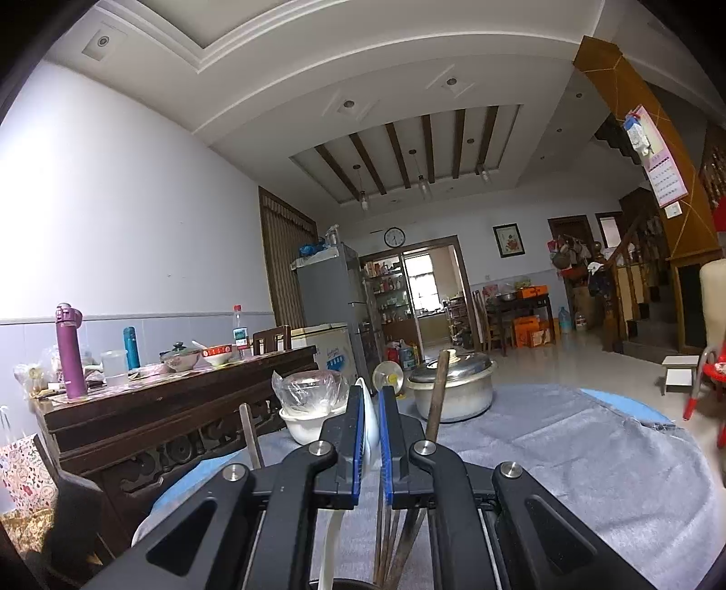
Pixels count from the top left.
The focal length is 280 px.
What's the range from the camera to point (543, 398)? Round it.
0.5 m
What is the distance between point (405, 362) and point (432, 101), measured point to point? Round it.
3.6 m
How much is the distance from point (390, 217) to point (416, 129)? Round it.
2.2 m
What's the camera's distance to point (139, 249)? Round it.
1.2 m
